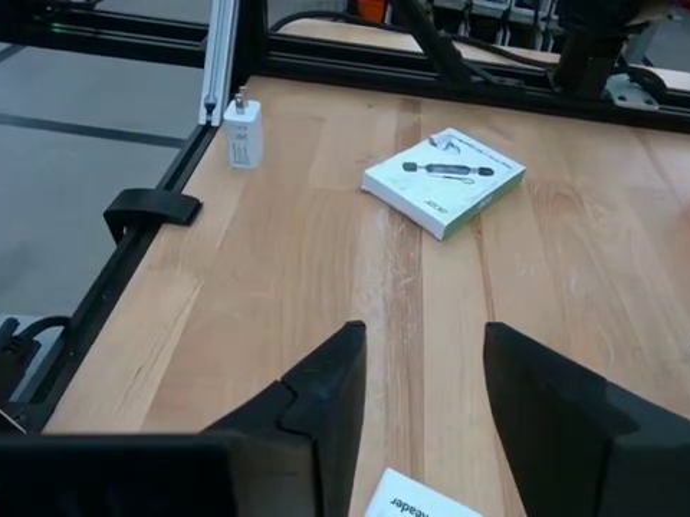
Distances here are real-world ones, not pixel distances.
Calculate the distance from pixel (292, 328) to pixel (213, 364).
4.8 cm

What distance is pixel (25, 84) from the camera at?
219.2 cm

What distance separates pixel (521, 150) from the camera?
44.2 cm

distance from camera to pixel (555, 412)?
6.8 cm

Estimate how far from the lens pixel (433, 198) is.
35.1 cm

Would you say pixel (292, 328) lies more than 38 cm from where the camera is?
no

